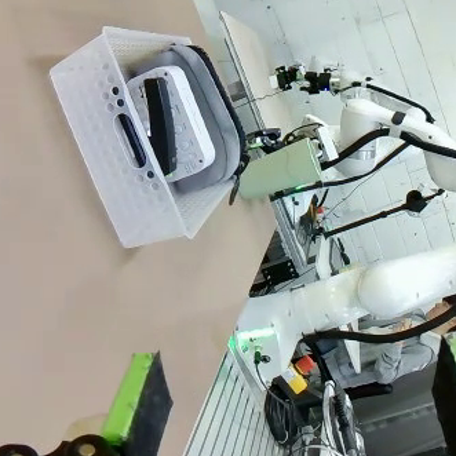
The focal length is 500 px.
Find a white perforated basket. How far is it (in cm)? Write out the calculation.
Position in the image: (148, 211)
Opposite edges: (111, 27), (171, 238)
Apparent size = √((171 − 111)² + (238 − 27)²) = 219 px
Actual size ≈ 20.9 cm
Depth = focal length × actual size ÷ apparent size = 500 × 20.9 ÷ 219 = 47.7 cm
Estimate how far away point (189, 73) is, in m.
0.618
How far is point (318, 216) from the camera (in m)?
2.753
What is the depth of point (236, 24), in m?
2.173
